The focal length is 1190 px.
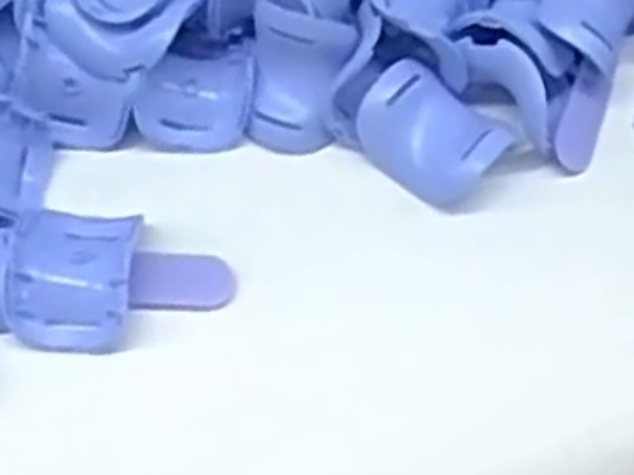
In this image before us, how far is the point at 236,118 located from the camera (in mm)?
333

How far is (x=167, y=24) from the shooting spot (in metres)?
0.320

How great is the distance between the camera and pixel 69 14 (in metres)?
0.325

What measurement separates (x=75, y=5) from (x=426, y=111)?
0.098 m

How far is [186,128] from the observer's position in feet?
1.092

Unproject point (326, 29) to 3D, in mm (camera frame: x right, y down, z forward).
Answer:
(3, -56, 320)

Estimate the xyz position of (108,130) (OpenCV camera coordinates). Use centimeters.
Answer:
(-5.7, -3.0, 33.3)

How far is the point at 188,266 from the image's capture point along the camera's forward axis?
31.3 cm

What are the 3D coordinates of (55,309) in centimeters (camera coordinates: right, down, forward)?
(-6.5, 1.8, 30.5)

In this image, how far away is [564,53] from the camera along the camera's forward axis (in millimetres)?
324

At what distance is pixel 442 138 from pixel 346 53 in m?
0.035

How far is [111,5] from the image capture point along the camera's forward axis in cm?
32.6

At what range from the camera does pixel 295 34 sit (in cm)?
32.1

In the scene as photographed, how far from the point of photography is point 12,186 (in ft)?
1.059
